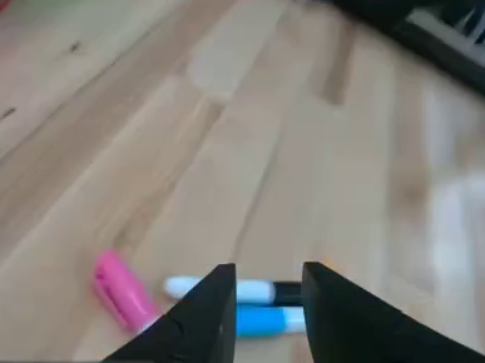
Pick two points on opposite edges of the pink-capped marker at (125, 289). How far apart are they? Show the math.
True size ≈ 1.7 cm
Edges: (105, 305), (139, 279)
Size in pixels = √((139 − 105)² + (305 − 279)²) = 43 px
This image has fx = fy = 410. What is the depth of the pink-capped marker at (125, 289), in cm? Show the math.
Distance from the camera = focal length × true size ÷ size in pixels = 410 × 1.7 ÷ 43 = 16.2 cm
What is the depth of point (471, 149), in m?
0.412
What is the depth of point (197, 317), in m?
0.073
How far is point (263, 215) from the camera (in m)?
0.239
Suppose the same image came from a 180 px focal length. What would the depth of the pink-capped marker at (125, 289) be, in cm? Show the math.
Distance from the camera = focal length × true size ÷ size in pixels = 180 × 1.7 ÷ 43 = 7.1 cm
